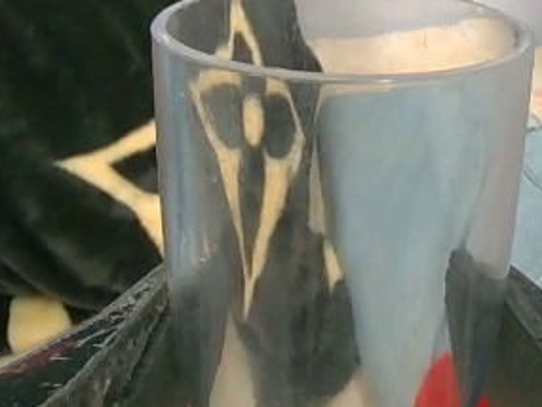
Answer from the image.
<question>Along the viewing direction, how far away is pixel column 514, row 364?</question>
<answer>11.3 centimeters.</answer>
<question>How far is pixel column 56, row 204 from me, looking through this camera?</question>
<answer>39.7 centimeters.</answer>
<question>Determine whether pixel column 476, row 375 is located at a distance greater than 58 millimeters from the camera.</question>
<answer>Yes.</answer>
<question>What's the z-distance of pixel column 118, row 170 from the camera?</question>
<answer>39.2 centimeters.</answer>
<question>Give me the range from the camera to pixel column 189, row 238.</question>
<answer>10.3 centimeters.</answer>
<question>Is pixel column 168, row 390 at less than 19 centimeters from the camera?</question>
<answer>Yes.</answer>
